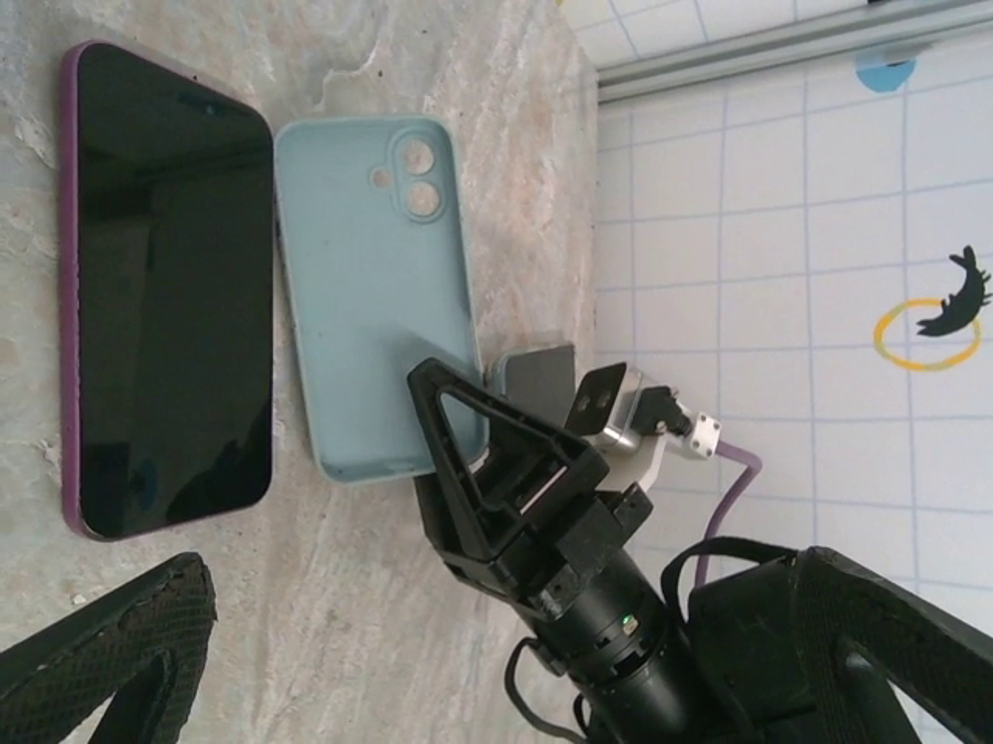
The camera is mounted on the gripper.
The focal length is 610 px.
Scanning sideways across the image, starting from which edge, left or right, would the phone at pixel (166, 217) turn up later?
Right

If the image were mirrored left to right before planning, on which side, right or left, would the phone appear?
Right

